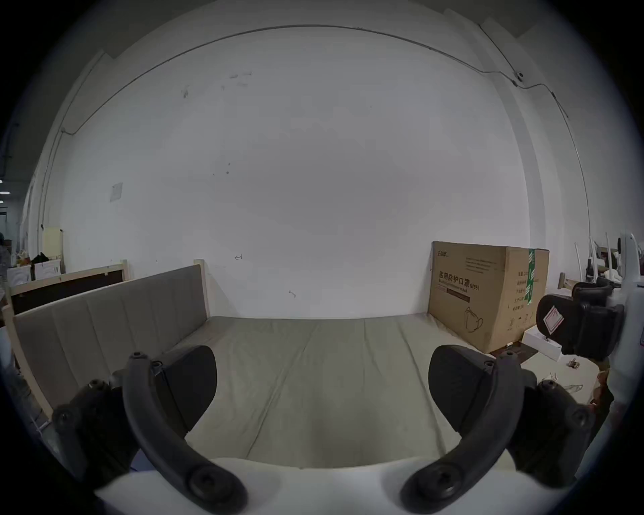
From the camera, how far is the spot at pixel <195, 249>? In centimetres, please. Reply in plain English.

The distance from the camera to the spot at pixel <195, 249> is 108.0 centimeters.

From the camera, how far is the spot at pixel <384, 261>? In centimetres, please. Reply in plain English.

The distance from the camera to the spot at pixel <384, 261> is 114.6 centimeters.

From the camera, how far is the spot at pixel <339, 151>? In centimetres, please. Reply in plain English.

The distance from the camera to the spot at pixel <339, 151> is 106.3 centimeters.

